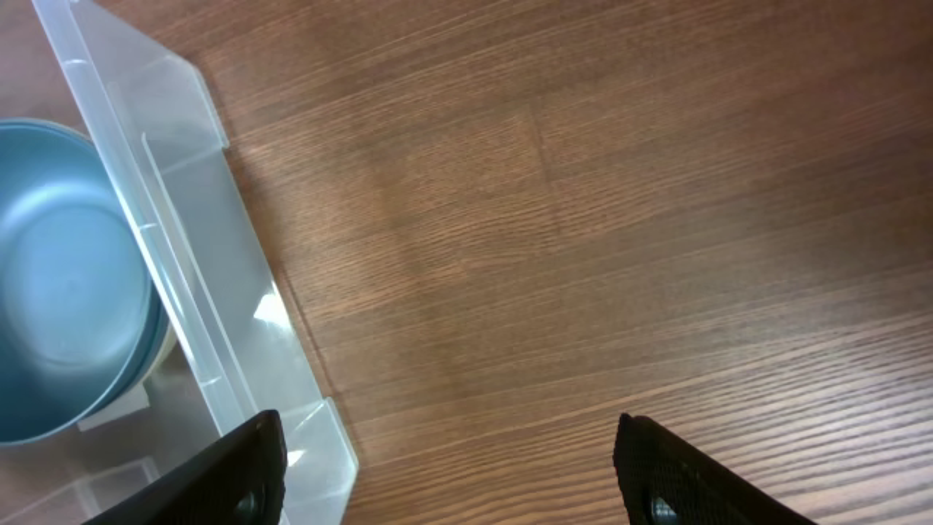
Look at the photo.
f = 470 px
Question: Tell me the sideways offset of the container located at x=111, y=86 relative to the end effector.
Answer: 16.8 cm to the left

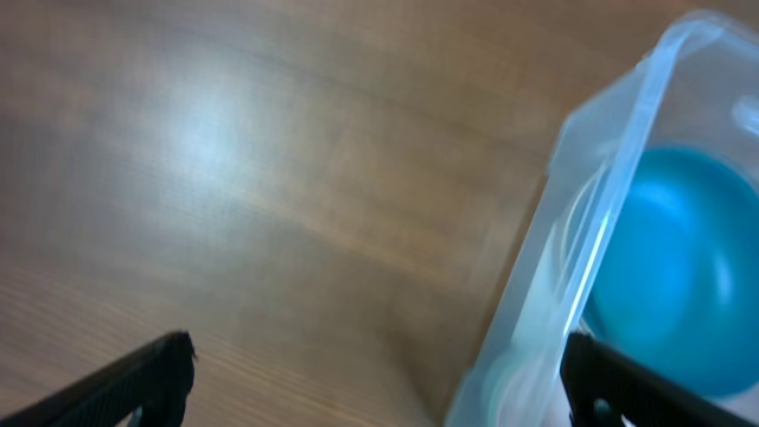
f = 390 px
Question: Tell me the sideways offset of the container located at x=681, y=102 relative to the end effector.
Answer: 24.6 cm to the right

